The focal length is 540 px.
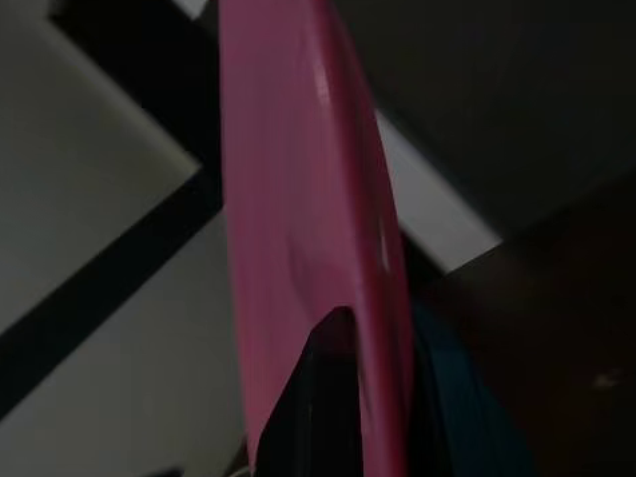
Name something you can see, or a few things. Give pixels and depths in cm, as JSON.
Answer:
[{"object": "round pink plastic plate", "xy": [306, 273], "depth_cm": 13.8}]

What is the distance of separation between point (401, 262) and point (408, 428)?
1.00 inches

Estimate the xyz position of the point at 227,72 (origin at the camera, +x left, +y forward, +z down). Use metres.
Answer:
(0.032, 0.195, -0.059)

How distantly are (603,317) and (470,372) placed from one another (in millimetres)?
348

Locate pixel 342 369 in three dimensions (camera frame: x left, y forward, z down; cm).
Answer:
(-0.3, 7.5, 1.8)

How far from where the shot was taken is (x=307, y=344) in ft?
0.259

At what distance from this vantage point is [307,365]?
0.076m

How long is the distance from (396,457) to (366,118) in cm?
4.9

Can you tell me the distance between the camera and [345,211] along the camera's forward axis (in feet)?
0.258

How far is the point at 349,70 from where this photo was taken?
0.264 ft

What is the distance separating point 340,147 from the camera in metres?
0.077

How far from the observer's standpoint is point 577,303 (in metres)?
0.415

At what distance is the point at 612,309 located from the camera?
377 mm

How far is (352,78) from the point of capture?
80 mm
